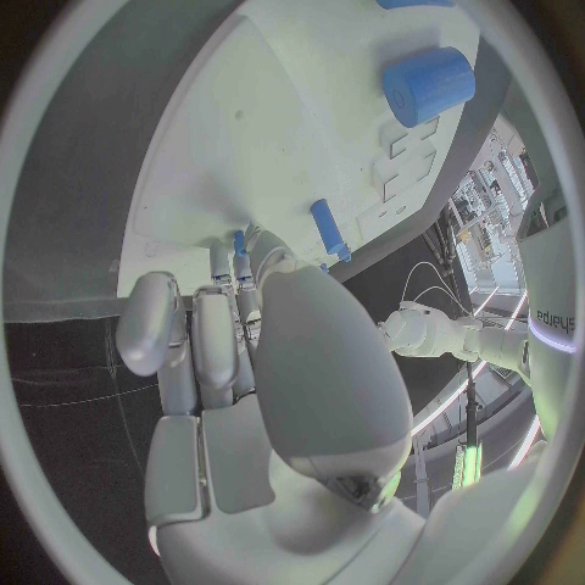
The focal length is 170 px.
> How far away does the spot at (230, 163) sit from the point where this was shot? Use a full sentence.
From the lens, the spot at (230, 163) is about 8.8 cm away.
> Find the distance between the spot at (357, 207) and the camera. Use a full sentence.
Seen from the camera, the spot at (357, 207) lies at a depth of 19.0 cm.
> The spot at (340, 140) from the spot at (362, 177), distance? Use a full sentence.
The segment joining the spot at (340, 140) and the spot at (362, 177) has a length of 5.8 cm.
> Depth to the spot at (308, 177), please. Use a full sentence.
By my estimate, the spot at (308, 177) is 12.3 cm from the camera.
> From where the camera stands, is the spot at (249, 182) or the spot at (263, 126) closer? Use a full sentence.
From the camera's viewpoint, the closer of the spot at (249, 182) and the spot at (263, 126) is the spot at (263, 126).
